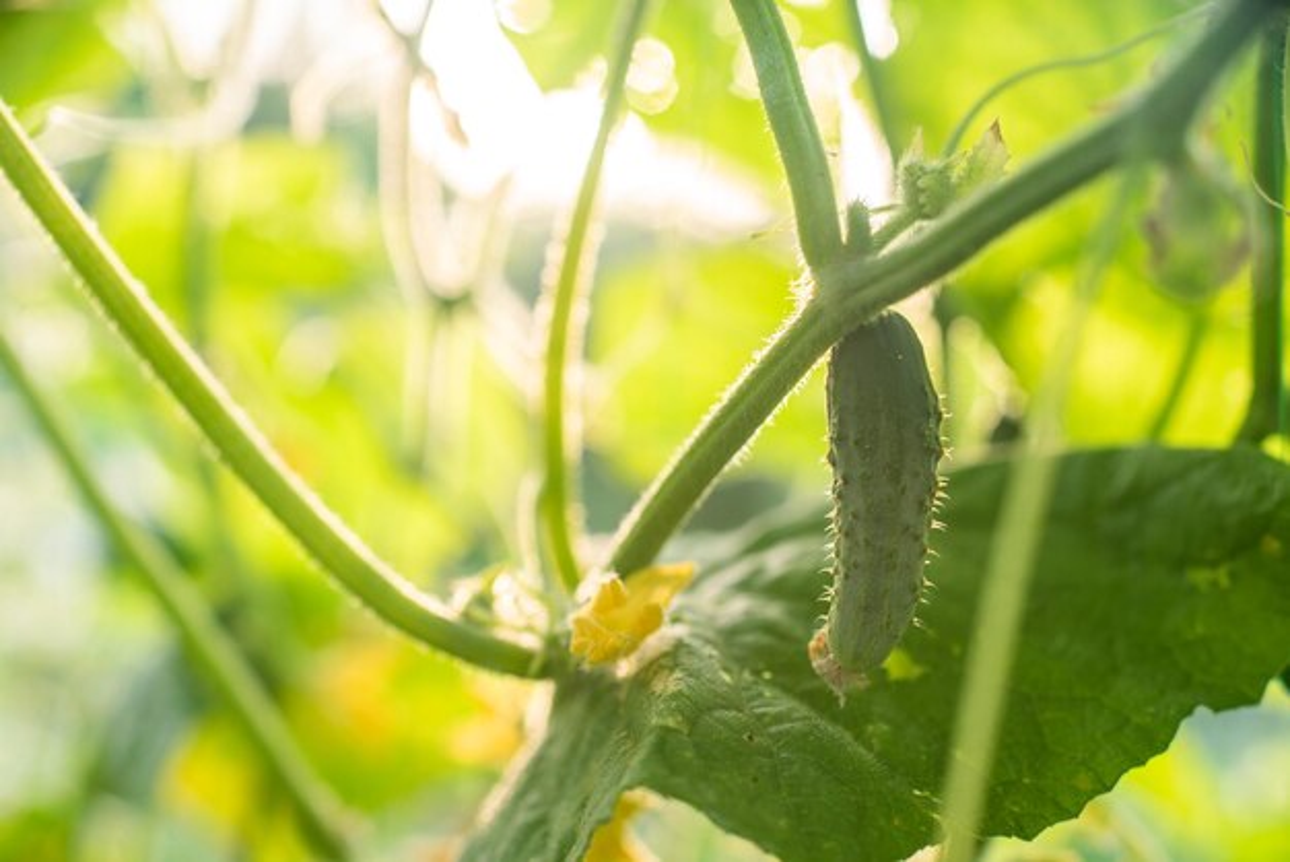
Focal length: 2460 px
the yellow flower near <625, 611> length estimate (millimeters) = 33
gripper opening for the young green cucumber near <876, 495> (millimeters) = 19
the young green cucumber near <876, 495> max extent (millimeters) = 73
